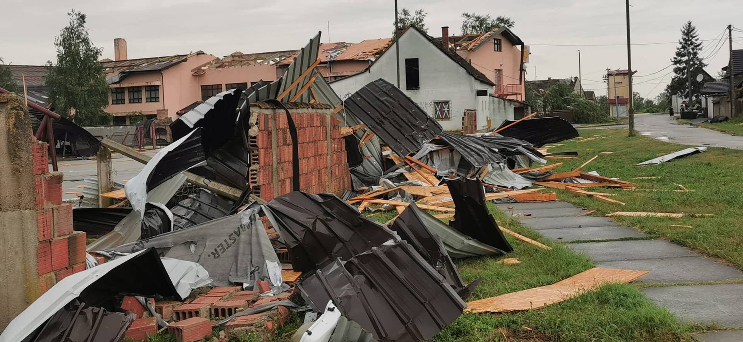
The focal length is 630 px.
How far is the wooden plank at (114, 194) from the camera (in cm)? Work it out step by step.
Endpoints: (100, 196), (124, 191)
Real span ≈ 33.6 cm
Span in pixels = sqrt((124 - 100)^2 + (196 - 191)^2) = 25 px
Distance = focal length * real span / span in pixels = 630 * 33.6 / 25 = 846.7 cm
